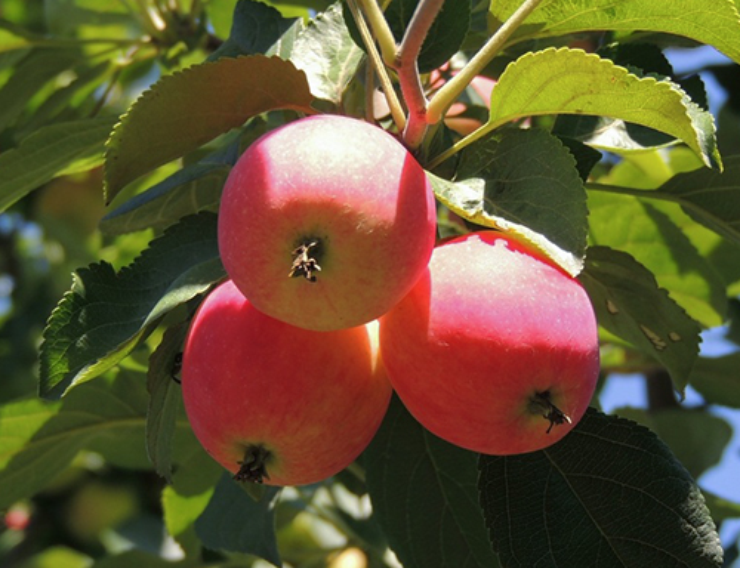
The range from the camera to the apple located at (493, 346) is 35 cm.
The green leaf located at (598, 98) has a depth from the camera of 36 cm.
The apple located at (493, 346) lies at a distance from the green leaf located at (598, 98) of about 6 cm.
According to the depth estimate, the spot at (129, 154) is 38 cm from the camera.
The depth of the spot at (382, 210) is 34 cm.
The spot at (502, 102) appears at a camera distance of 38 cm.
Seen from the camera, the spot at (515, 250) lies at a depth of 36 cm.
